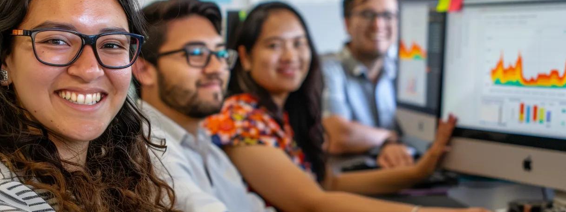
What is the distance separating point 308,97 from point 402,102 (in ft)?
1.11

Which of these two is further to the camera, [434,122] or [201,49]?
[434,122]

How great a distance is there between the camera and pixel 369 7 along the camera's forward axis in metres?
2.48

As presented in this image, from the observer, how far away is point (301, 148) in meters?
1.79

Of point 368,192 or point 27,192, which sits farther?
point 368,192

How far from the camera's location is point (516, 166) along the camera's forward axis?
55.7 inches

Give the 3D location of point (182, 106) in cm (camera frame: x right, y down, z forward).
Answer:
(-23, 0, 139)

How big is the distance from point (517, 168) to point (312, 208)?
48cm

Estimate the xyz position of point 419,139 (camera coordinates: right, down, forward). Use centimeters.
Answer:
(49, 12, 220)

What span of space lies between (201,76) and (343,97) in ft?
4.04

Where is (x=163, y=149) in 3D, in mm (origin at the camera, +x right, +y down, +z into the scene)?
(-229, 85, 1194)

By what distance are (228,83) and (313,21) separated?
158 centimetres

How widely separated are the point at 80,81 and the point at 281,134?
2.52 ft

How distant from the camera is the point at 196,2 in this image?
55.5 inches

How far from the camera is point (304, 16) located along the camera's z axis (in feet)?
10.6

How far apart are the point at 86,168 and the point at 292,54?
86 cm

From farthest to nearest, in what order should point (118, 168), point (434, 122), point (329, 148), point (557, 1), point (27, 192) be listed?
point (329, 148) > point (434, 122) > point (557, 1) > point (118, 168) > point (27, 192)

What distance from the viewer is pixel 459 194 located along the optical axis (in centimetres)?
164

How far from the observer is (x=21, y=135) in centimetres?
83

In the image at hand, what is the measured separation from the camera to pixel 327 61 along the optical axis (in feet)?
8.56

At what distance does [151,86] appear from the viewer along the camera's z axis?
1.42m

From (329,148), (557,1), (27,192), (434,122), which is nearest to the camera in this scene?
(27,192)

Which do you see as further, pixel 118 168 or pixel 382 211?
pixel 382 211
